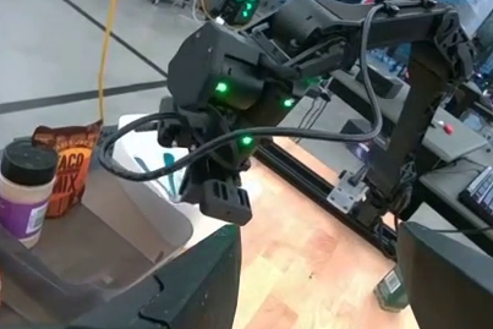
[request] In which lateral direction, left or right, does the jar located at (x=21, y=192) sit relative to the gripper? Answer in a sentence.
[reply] Relative to the end effector, the jar located at (x=21, y=192) falls on the left.
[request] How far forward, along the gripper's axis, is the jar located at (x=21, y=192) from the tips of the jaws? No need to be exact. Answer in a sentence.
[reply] The gripper's remaining advance to be level with the jar located at (x=21, y=192) is 228mm.
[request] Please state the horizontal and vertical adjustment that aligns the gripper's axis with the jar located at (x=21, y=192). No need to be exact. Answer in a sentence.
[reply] The alignment correction needed for the jar located at (x=21, y=192) in gripper coordinates is 244mm left and 88mm down.
